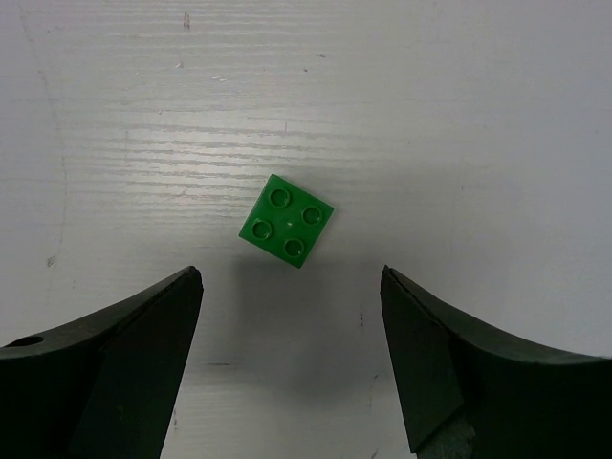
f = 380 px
I need the distance from the fingertips to the dark green lego. approximately 0.029 meters
